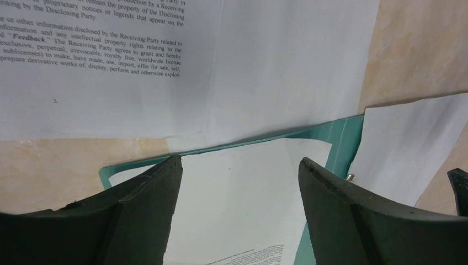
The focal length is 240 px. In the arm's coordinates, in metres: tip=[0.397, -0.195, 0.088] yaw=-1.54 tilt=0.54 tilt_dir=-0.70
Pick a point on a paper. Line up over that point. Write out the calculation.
Paper: pixel (411, 131)
Going straight down, the gripper lands at: (207, 119)
Error right in the picture ≈ 0.290 m
Error up in the picture ≈ -0.064 m
Picture right, in the arm's axes = (cos(yaw), sin(yaw)) = (cos(-1.54), sin(-1.54)) = (0.031, -1.000)
Picture up, in the arm's axes = (-sin(yaw), cos(yaw)) = (1.000, 0.031)
Move = error right × picture right + error up × picture up = 0.290 × (0.031, -1.000) + (-0.064) × (1.000, 0.031) = (-0.055, -0.292) m
Target = tip + move = (0.397, -0.195) + (-0.055, -0.292) = (0.342, -0.487) m
Distance to move = √((-0.055)² + (-0.292)²) = 0.297 m
Lined up before moving (within 0.02 m)? 0.297 ≥ 0.02, so no
